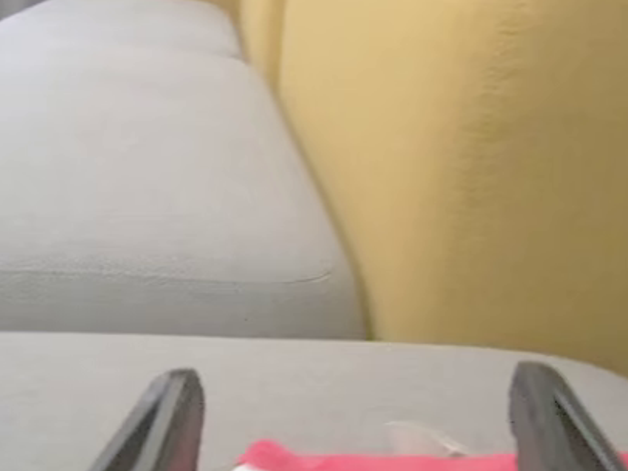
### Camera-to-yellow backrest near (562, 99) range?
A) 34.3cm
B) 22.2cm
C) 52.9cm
C)

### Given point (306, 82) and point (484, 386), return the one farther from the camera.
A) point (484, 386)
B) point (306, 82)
B)

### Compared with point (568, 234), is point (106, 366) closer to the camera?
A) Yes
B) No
A)

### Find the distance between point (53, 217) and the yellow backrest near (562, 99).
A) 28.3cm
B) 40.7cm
B)

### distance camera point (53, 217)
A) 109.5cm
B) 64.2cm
B)

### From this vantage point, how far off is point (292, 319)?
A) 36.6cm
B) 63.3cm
B)

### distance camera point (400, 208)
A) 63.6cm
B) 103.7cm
A)

